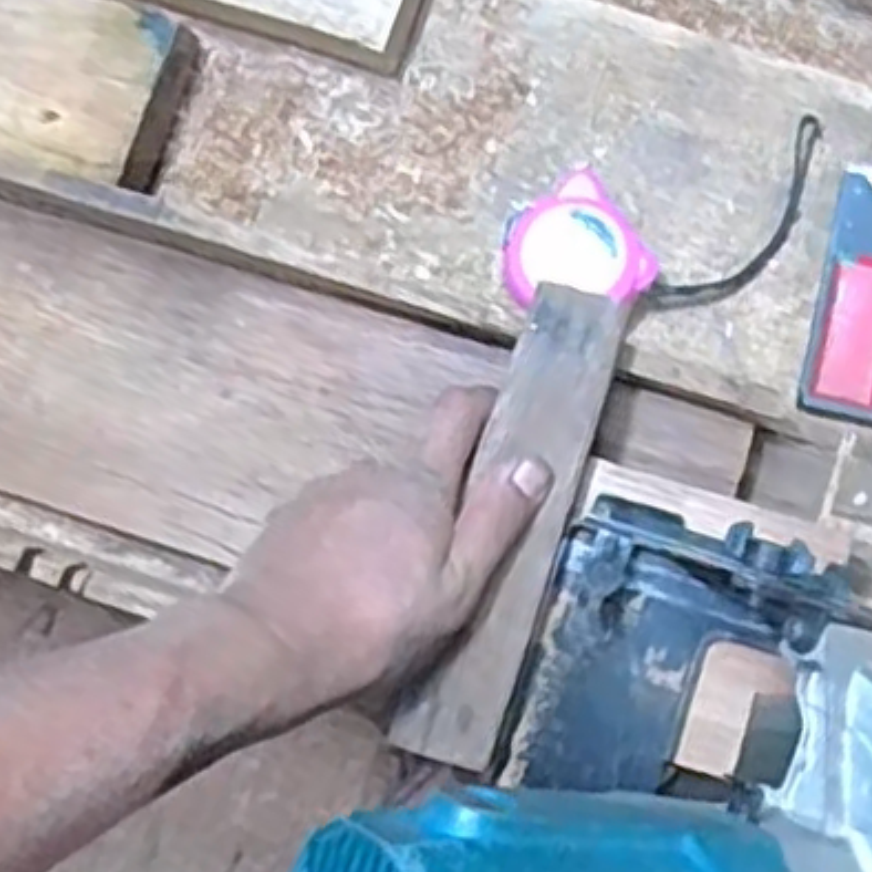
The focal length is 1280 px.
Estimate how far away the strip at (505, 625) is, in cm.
50.8
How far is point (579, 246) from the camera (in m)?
0.602
